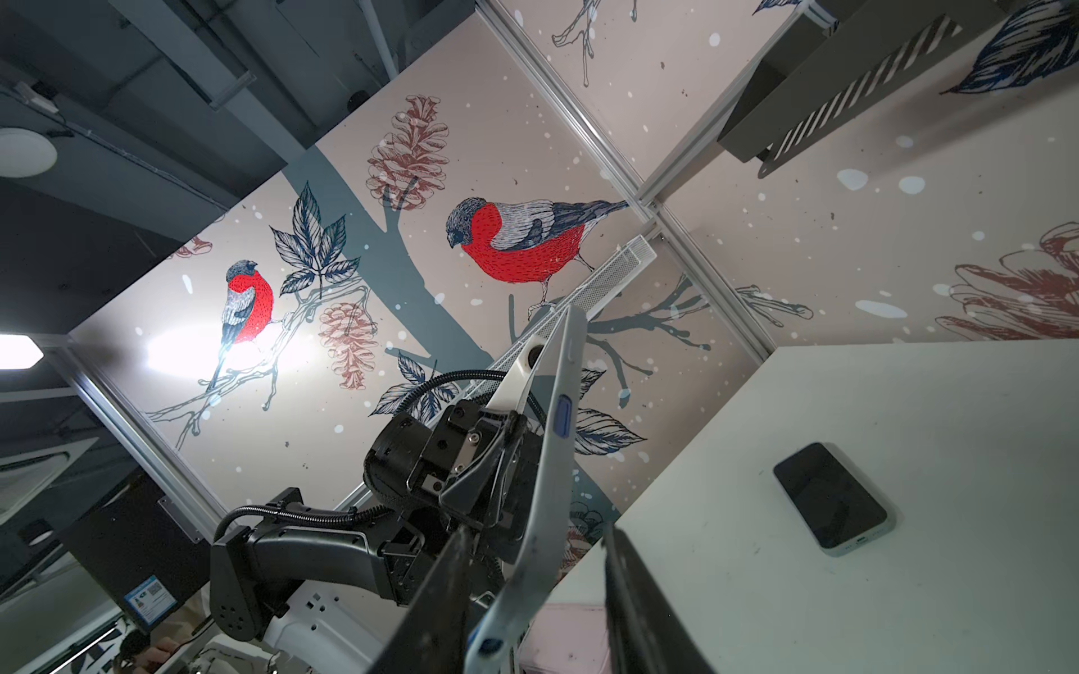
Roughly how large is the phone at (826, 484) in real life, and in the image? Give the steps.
Physical span ≈ 13.7 cm
Endpoints: (803, 448), (863, 543)
Apparent span = √((863 − 803)² + (543 − 448)²) = 112 px
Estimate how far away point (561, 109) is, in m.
0.821
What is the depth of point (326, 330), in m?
0.765
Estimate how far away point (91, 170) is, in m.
1.880
